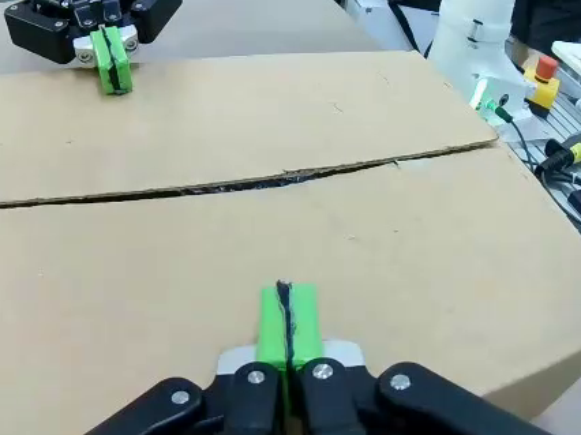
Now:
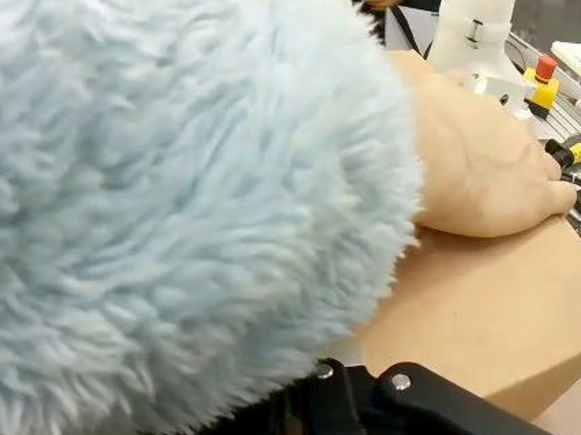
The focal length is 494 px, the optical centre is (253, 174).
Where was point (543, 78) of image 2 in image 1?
[543, 78]
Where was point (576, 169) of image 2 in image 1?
[576, 169]
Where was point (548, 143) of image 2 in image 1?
[549, 143]
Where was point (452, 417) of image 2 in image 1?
on the gripper
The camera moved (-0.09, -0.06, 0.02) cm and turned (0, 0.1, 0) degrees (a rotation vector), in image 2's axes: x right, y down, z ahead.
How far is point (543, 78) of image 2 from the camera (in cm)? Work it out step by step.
Match in image 1: (543, 78)
Lens distortion: too large to triangulate
Depth ~ 77.9 cm
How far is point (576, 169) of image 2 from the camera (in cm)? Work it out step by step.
Match in image 1: (576, 169)
Lens distortion: too large to triangulate
Depth ~ 66.7 cm
